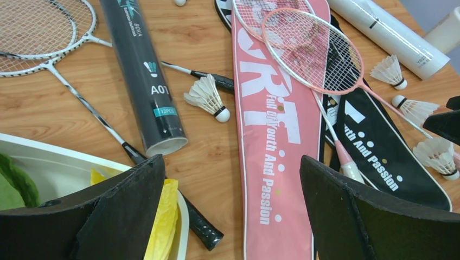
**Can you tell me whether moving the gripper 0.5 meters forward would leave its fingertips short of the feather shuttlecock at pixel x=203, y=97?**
no

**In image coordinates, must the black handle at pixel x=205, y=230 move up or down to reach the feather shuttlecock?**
up

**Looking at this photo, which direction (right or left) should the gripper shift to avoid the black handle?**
right

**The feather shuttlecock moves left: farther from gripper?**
yes

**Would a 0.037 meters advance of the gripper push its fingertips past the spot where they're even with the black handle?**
yes

